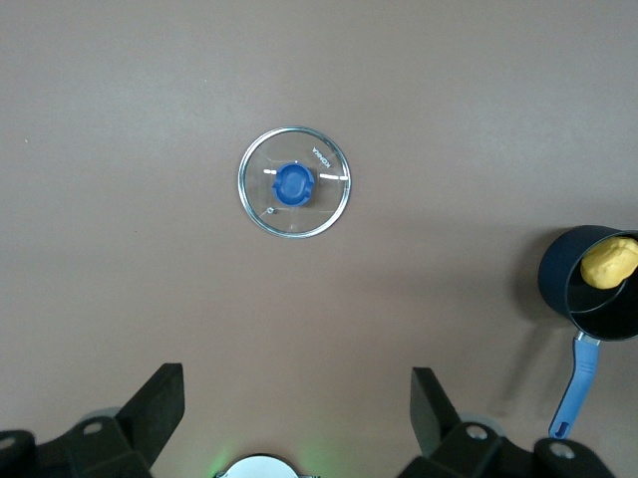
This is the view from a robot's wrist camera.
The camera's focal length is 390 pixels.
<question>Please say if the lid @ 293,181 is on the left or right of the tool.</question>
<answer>left</answer>
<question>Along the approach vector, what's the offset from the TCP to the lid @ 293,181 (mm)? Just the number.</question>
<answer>380</answer>
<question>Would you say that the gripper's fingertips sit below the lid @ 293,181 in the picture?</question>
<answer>yes</answer>
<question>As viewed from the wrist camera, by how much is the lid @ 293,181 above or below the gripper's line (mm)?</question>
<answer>up: 114</answer>
